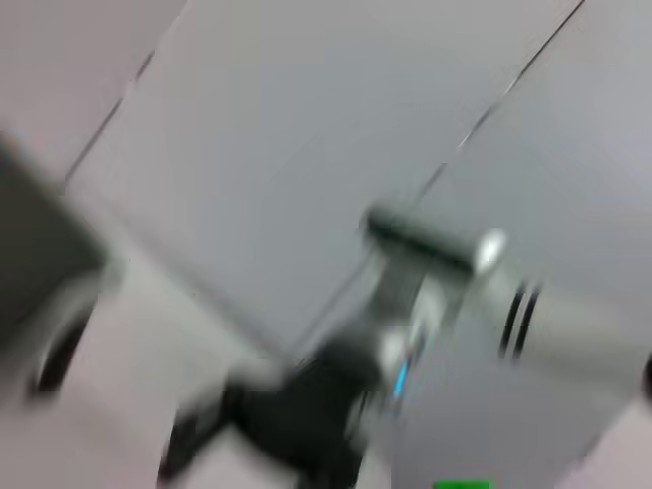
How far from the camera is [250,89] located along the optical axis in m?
0.817

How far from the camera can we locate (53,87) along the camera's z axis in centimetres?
67.1

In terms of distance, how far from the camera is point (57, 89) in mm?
682

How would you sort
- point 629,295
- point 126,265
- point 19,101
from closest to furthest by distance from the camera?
1. point 19,101
2. point 126,265
3. point 629,295

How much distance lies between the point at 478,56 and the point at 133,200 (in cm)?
49.5

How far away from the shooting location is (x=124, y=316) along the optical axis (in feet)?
2.100

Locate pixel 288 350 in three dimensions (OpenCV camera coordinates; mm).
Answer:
(-43, 145, 871)

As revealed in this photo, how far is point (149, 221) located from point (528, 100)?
528mm

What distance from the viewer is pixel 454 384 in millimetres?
879

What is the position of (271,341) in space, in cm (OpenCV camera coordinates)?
(-6.6, 12.9, 85.0)

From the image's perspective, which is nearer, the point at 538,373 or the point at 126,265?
the point at 126,265

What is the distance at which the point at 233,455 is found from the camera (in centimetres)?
57.8

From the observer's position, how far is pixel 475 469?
0.900m

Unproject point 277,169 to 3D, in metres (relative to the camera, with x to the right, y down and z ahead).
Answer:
(-0.057, -0.106, 0.836)

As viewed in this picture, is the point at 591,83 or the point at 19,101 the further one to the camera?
the point at 591,83

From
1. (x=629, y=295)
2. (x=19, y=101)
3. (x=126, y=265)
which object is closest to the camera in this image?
(x=19, y=101)

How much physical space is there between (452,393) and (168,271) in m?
0.429

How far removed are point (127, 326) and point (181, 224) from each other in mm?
262

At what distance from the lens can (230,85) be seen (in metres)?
0.818

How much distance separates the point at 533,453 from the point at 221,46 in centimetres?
70.5

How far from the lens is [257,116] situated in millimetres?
824

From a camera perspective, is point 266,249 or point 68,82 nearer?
point 68,82

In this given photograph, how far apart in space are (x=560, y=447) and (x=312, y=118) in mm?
574
